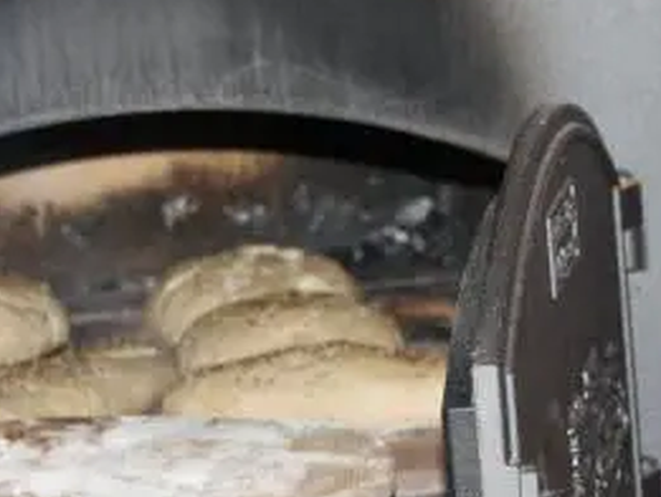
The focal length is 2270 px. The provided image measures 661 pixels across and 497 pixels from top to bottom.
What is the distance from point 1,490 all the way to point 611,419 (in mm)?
487

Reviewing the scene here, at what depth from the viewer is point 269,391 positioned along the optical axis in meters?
2.19

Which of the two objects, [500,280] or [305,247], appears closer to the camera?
[500,280]

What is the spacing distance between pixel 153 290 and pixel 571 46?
77cm

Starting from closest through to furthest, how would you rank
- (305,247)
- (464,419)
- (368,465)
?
(464,419), (368,465), (305,247)

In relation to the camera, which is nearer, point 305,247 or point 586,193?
point 586,193

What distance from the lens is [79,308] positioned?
8.71 ft

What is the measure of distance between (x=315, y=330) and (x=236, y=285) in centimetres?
15

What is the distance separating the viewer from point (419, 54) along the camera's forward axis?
78.4 inches

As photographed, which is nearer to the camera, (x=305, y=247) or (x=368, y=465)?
(x=368, y=465)

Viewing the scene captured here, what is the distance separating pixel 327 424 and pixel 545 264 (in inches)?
14.2

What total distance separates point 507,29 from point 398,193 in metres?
0.67

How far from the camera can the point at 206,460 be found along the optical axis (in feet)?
5.96

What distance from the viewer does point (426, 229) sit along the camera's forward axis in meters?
2.65

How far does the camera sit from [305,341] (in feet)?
7.67

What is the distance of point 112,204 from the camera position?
2619 mm

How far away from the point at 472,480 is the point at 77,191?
1.29 m

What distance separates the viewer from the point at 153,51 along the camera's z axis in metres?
1.99

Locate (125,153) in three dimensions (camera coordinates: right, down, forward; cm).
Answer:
(-23, -11, 260)

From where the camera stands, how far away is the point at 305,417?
7.14 ft

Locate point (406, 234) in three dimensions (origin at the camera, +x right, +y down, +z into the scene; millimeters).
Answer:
(88, -16, 2644)

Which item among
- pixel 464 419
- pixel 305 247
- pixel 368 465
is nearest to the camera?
pixel 464 419

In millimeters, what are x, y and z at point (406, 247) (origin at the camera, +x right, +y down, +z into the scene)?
(88, -1, 2638)
